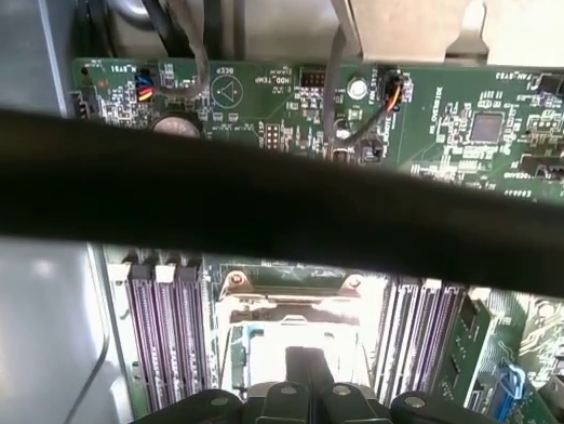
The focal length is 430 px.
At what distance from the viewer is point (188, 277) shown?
17.9cm

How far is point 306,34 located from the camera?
0.551 ft

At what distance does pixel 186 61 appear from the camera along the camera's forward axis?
0.531ft

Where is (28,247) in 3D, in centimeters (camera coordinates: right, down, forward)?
(-8.7, 1.2, 14.3)

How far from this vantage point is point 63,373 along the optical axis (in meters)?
0.167

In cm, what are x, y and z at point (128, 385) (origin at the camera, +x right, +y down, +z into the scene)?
(-8.5, 9.6, 23.0)

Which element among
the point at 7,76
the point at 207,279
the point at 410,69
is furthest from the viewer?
the point at 207,279

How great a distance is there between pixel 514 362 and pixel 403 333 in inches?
2.53

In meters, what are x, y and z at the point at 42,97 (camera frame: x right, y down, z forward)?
(-0.085, -0.040, 0.150)

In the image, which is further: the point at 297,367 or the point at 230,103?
the point at 230,103

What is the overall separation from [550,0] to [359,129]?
94mm

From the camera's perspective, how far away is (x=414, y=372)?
0.221 meters

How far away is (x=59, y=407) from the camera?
0.165 meters

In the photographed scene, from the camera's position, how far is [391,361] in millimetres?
219

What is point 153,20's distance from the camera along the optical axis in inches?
6.51

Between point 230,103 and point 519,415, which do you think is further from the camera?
point 519,415

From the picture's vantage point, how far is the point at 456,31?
0.260 feet

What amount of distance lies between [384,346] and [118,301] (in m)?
0.134

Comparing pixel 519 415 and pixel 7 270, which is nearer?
pixel 7 270

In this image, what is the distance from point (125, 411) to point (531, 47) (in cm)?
25.2

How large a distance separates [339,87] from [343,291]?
93mm

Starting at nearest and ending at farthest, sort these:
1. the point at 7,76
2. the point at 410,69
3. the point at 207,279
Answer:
the point at 7,76 < the point at 410,69 < the point at 207,279
